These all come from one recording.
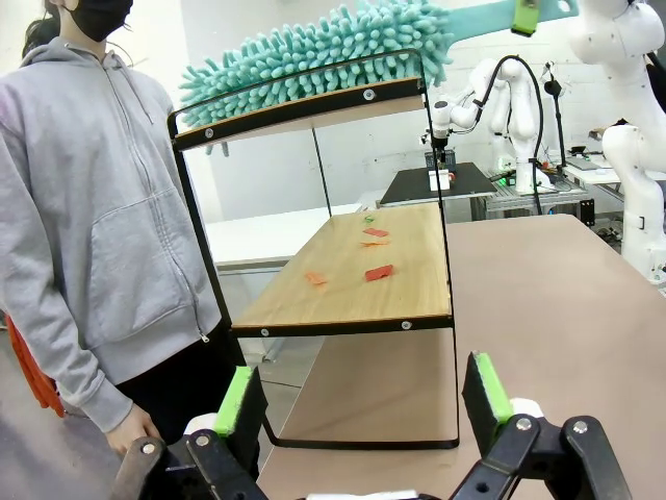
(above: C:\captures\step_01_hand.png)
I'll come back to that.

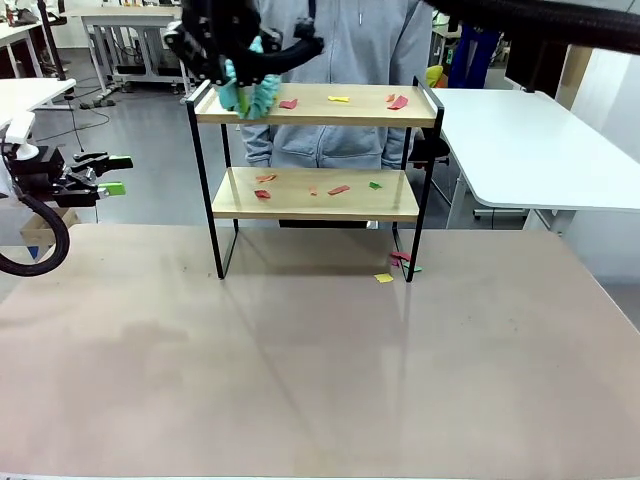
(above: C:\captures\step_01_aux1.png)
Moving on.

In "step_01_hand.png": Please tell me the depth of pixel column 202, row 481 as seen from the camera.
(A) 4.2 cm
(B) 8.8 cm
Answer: B
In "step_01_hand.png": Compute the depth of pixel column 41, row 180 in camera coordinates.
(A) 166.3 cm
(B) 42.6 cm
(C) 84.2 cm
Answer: B
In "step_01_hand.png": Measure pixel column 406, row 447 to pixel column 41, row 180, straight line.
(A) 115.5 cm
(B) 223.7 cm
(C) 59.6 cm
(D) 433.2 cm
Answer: C
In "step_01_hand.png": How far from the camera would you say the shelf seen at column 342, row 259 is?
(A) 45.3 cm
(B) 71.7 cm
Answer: A
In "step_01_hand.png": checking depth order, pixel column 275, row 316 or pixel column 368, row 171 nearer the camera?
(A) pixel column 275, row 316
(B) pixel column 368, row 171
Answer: A
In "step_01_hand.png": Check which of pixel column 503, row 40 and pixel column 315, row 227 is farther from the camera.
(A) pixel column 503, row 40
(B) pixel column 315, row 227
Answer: A
